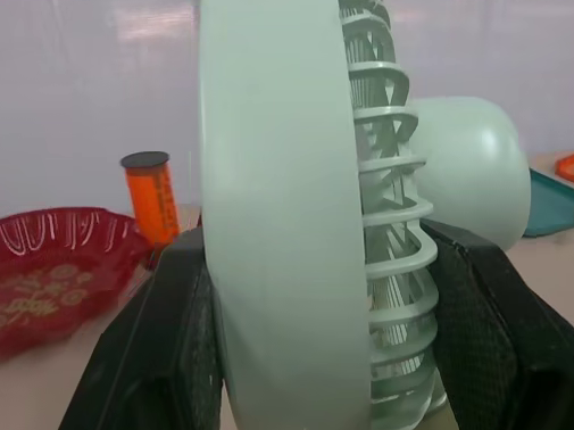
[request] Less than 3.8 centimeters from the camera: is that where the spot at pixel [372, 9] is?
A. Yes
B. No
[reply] B
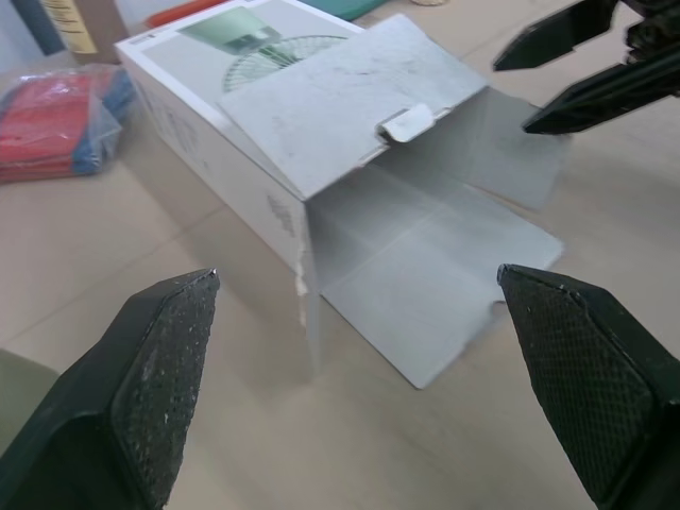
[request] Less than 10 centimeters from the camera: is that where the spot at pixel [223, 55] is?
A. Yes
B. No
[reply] B
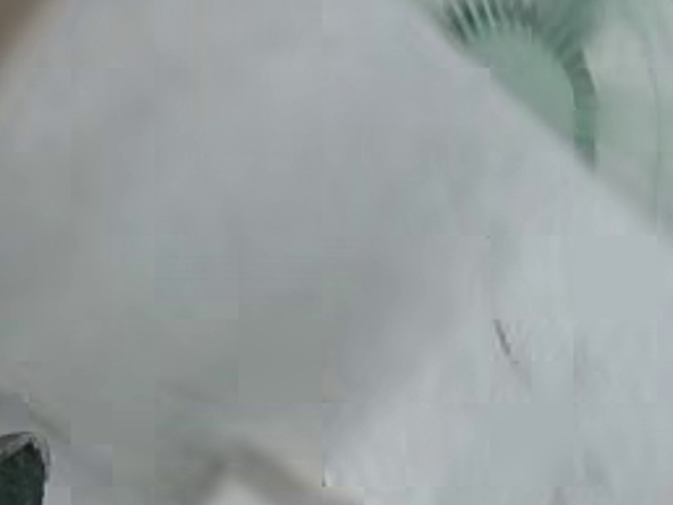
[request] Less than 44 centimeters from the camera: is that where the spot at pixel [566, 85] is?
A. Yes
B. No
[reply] A
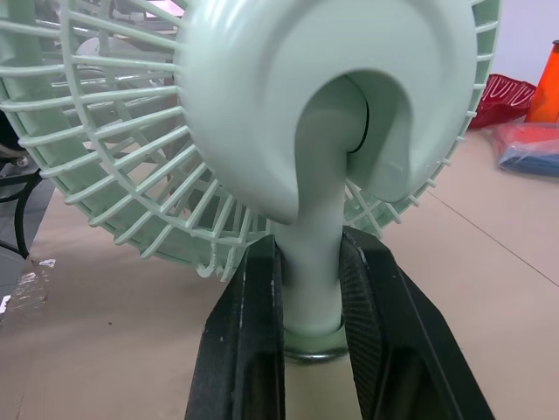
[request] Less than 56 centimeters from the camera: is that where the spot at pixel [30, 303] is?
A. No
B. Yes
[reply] B
